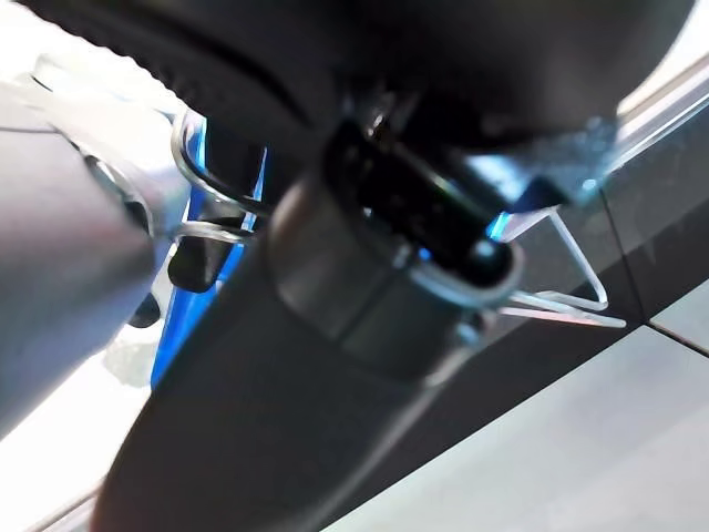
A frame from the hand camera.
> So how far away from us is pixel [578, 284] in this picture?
21.7 inches
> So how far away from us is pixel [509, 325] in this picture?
21.8 inches
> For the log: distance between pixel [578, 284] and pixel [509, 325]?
5.2 inches
